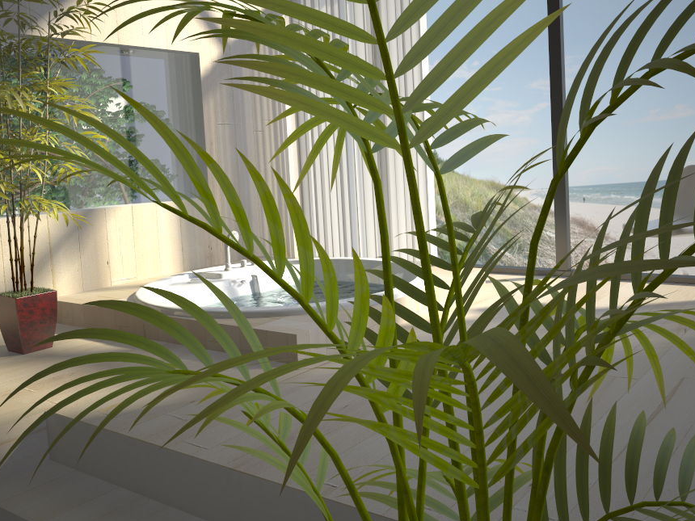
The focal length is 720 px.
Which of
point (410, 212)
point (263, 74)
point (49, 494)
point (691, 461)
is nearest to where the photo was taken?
point (691, 461)

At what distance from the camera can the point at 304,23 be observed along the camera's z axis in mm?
5235

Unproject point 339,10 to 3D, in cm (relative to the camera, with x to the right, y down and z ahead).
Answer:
(-5, -177, 497)

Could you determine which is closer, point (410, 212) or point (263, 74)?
point (410, 212)

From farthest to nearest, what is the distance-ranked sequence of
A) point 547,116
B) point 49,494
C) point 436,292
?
point 547,116, point 436,292, point 49,494

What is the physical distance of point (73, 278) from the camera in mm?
4068

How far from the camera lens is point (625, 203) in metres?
13.7

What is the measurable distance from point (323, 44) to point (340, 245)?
4748mm

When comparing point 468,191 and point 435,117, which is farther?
point 468,191

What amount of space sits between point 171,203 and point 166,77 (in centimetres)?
82

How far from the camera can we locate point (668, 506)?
25.2 inches

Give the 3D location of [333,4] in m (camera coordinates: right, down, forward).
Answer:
(-0.10, -1.83, 5.01)

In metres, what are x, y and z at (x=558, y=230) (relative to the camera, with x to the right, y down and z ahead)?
(1.30, -0.19, 4.40)

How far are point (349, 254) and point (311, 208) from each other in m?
0.47

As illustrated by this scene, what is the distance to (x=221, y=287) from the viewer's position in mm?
4203

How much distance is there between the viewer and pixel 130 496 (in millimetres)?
2215

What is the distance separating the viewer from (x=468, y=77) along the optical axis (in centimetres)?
1385

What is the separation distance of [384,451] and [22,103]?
84.8 inches

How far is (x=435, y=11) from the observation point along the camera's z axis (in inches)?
537

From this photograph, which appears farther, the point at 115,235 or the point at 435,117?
the point at 115,235

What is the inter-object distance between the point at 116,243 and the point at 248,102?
1.47 metres

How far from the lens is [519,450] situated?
1.82 ft

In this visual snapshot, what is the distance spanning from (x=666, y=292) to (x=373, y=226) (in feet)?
6.71
